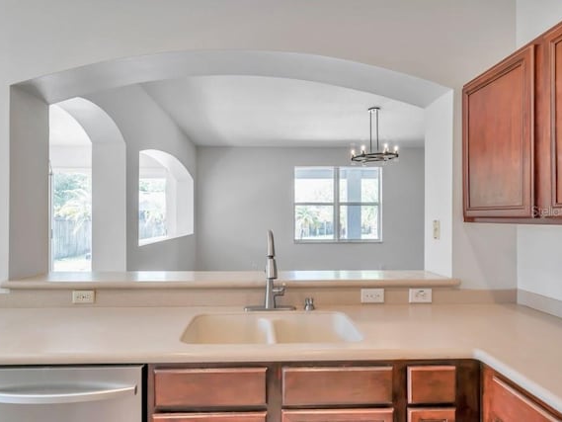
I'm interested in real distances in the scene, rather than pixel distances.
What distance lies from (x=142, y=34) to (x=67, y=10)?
40cm

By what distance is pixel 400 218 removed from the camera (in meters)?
7.43

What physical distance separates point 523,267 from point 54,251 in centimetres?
688

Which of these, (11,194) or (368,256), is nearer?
(11,194)

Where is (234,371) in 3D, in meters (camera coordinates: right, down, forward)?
(-0.16, 0.54, 1.26)

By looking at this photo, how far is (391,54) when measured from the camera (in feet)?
6.34

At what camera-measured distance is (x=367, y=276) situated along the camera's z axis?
2.02m

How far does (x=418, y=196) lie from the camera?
292 inches

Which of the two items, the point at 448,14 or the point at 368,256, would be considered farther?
the point at 368,256

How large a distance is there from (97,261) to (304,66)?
8.50 feet

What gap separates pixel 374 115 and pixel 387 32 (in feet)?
10.3

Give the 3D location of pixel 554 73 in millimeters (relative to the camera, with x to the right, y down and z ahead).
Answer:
(940, -472, 1303)

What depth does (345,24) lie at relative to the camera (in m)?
1.92

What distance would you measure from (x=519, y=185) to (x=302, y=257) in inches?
233

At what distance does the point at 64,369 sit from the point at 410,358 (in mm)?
1165

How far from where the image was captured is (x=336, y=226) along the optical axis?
743 cm

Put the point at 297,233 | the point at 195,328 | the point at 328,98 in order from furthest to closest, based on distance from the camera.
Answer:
the point at 297,233 > the point at 328,98 > the point at 195,328

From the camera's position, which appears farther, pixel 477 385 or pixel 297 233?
pixel 297 233

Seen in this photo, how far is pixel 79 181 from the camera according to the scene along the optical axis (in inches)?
264

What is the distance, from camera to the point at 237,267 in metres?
7.25

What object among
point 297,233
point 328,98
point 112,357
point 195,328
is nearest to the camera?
point 112,357

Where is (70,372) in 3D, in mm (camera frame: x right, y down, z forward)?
(-702, 537, 1231)

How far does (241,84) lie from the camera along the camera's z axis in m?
3.74
